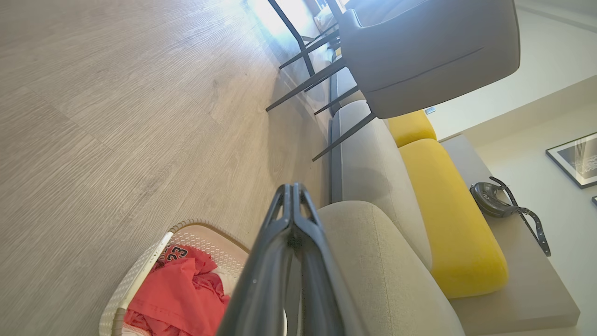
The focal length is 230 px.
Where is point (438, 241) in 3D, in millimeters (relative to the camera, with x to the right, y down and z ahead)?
(845, 492, 1340)

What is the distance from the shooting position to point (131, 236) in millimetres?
440

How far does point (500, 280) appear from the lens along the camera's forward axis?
1.204 meters

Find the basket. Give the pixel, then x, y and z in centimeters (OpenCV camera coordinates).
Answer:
[140,280], at (-20.7, 16.0, 29.0)

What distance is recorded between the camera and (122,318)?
0.267 meters

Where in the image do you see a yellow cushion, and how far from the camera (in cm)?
[443, 205], 147.7 cm

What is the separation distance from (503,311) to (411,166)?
1060mm

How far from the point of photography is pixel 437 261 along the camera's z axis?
4.201 feet

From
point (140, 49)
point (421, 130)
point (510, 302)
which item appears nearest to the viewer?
point (140, 49)

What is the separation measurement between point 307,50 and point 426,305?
1.360m

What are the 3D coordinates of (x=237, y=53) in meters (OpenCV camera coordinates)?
(-0.292, -0.515, 1.098)

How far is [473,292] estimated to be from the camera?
1252 mm

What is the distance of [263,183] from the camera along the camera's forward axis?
0.847 metres

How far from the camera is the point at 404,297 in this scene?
0.522 meters

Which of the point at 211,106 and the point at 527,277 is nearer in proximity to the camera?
the point at 211,106

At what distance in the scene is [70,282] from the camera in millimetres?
341

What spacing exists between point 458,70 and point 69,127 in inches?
45.23

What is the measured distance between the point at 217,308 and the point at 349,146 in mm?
1121

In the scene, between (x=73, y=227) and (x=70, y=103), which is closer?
(x=73, y=227)
